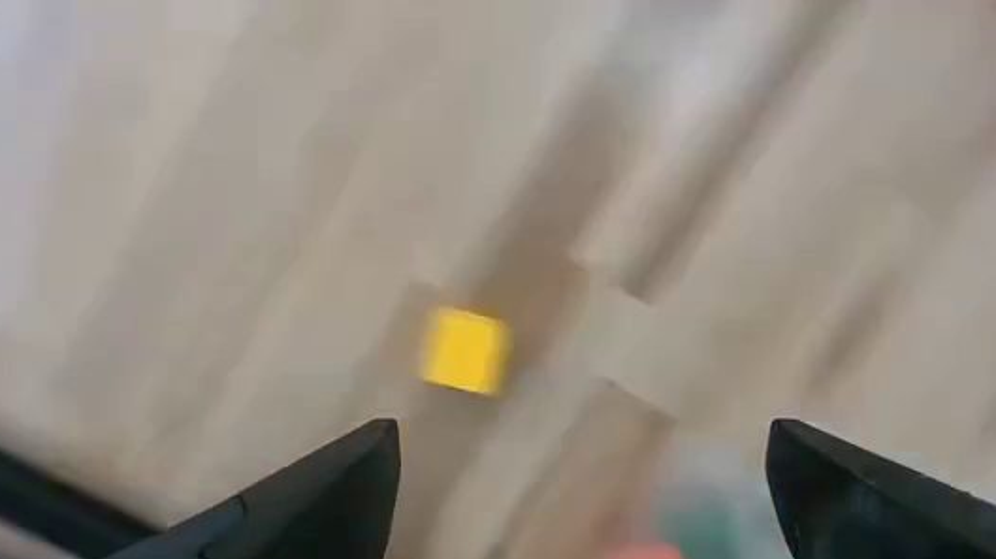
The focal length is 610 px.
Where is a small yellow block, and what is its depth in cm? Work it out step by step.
Pixel: (467, 337)
Edges: (457, 388), (475, 315)
Size in pixels = sqrt((475 - 457)^2 + (388 - 315)^2) = 75 px
True size: about 3.4 cm
Depth = focal length * true size / size in pixels = 610 * 3.4 / 75 = 27.7 cm
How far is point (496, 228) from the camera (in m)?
0.289
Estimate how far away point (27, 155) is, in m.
0.267
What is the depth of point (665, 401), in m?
0.311
